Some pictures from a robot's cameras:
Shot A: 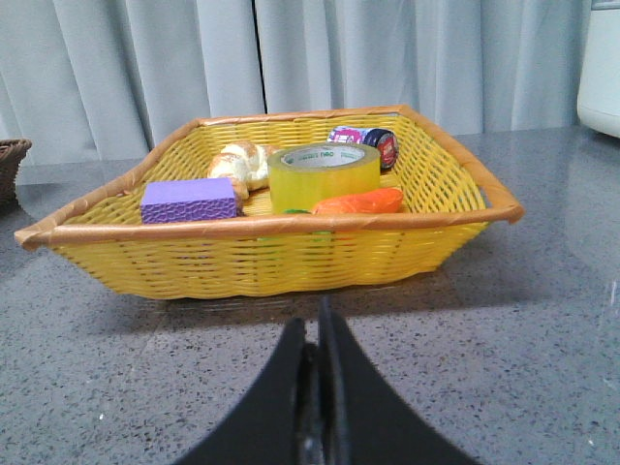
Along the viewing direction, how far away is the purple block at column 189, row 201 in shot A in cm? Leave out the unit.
30.9
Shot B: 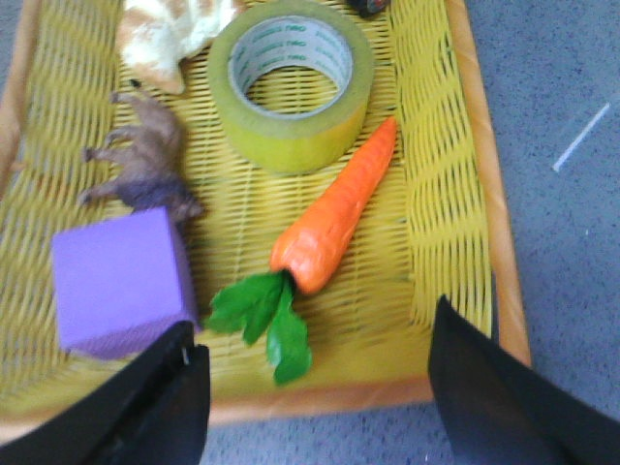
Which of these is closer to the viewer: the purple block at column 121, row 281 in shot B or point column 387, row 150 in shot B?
purple block at column 121, row 281 in shot B
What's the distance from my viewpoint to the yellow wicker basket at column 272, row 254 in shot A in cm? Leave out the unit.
28.0
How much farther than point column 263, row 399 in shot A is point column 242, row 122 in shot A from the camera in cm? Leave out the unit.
54.1
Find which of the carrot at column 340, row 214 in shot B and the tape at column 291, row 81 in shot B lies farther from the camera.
tape
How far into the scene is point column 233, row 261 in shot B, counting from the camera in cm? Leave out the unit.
31.8
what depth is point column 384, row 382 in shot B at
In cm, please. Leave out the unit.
23.3
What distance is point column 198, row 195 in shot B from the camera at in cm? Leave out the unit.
33.8
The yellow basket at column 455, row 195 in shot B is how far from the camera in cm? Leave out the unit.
29.0
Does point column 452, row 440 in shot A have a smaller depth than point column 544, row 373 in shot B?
yes
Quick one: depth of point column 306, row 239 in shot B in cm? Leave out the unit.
28.1
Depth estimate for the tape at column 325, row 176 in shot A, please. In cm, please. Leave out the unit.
41.6
